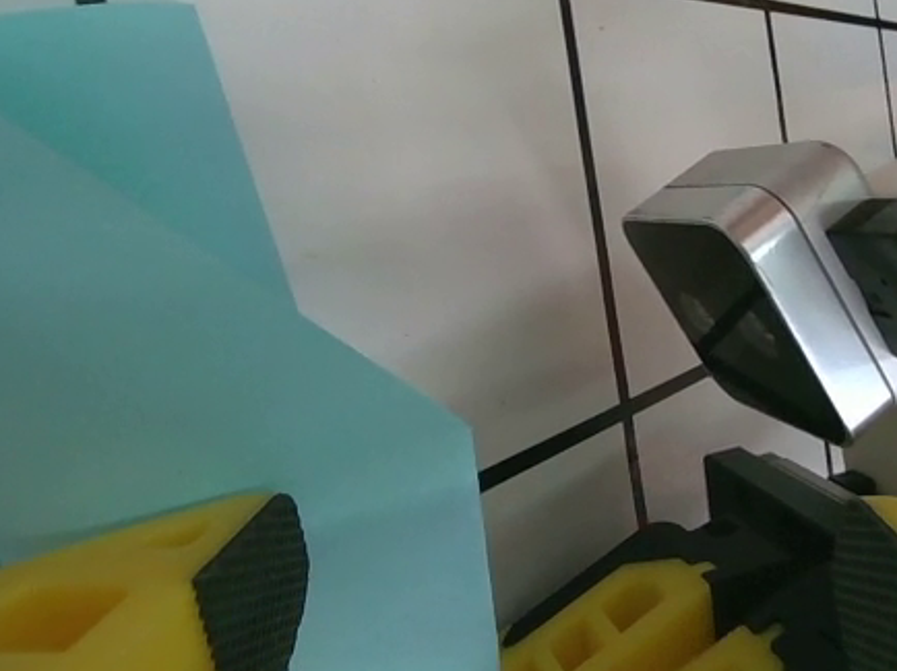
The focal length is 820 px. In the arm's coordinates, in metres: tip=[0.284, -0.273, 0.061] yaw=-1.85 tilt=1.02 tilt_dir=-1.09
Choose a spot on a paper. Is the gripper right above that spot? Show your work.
Paper: at (110, 356)
Going straight down, the gripper lands at: (325, 492)
Error right in the image ≈ -0.034 m
Error up in the image ≈ 0.019 m
Image right, in the arm's axes = (cos(yaw), sin(yaw)) = (cos(-1.85), sin(-1.85)) = (-0.276, -0.961)
Image up, in the arm's axes = (-sin(yaw), cos(yaw)) = (0.961, -0.276)
Move = error right × image right + error up × image up = -0.034 × (-0.276, -0.961) + 0.019 × (0.961, -0.276) = (0.028, 0.027) m
Goal = tip + move = (0.284, -0.273) + (0.028, 0.027) = (0.312, -0.246) m
Length of the move = √(0.028² + 0.027²) = 0.039 m
Lined up (within 0.02 m)? 0.039 ≥ 0.02, so no
